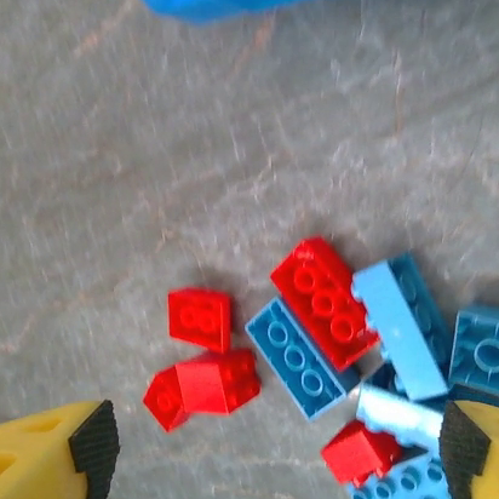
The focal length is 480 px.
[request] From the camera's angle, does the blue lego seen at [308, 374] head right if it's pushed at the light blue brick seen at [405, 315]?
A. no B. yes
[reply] B. yes
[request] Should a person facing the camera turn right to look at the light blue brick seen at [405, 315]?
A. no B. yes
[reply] A. no
